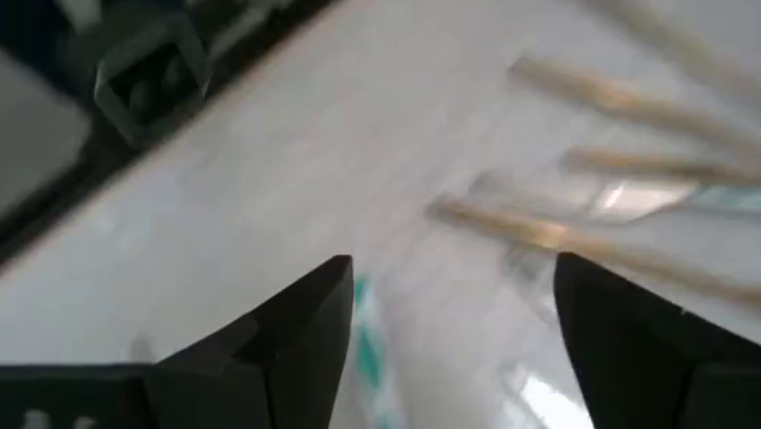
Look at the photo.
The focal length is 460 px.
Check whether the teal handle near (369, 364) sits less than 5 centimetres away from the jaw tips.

nope

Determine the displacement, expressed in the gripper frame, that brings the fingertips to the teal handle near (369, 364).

left: 2.6 centimetres; down: 8.2 centimetres; forward: 6.5 centimetres

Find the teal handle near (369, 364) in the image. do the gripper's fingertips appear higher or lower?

higher

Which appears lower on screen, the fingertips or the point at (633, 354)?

the point at (633, 354)

